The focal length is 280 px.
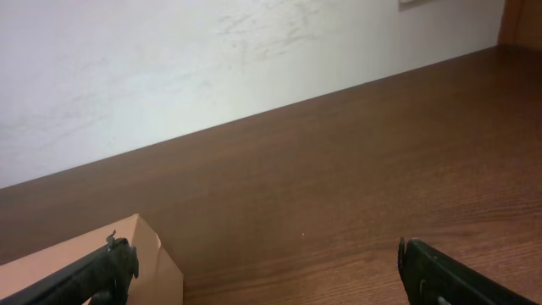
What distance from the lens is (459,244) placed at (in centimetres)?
25.4

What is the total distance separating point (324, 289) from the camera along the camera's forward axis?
0.828 ft

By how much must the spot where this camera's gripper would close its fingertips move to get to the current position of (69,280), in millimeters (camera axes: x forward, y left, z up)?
(-30, 48, 4)

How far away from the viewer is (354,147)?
0.424 metres

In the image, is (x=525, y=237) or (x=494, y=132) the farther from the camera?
(x=494, y=132)

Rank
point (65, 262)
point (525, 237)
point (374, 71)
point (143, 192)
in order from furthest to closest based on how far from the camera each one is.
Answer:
point (374, 71) > point (143, 192) > point (525, 237) > point (65, 262)

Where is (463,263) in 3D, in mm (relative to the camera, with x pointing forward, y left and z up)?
(239, -172, -98)

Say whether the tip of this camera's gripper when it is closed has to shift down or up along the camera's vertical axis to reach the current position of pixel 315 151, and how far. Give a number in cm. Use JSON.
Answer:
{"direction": "up", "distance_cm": 3.6}

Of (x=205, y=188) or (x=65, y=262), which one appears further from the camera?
(x=205, y=188)

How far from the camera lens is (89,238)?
236 millimetres

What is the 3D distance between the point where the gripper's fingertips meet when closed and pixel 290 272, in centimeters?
20.2

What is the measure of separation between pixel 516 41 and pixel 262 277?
707mm

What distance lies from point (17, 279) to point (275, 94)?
0.504 metres

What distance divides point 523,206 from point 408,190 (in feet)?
0.337

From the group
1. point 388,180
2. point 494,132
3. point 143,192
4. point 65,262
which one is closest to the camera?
point 65,262

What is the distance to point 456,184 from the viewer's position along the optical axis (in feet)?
1.026

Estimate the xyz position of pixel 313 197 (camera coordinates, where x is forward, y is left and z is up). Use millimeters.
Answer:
(356, -59, -59)

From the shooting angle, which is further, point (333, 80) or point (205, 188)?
point (333, 80)

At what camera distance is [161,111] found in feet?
1.987

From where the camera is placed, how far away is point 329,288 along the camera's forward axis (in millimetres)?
252

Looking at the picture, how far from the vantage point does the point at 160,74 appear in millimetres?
566

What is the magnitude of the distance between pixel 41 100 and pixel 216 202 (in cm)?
47.0

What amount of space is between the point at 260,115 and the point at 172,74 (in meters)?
0.203

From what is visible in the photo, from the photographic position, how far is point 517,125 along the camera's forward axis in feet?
1.205

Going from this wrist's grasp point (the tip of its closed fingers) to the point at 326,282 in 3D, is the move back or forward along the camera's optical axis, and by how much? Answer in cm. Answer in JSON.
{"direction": "forward", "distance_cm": 16.3}

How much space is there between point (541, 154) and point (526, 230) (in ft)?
0.414

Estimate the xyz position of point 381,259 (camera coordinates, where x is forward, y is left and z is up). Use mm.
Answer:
(262, -108, -103)
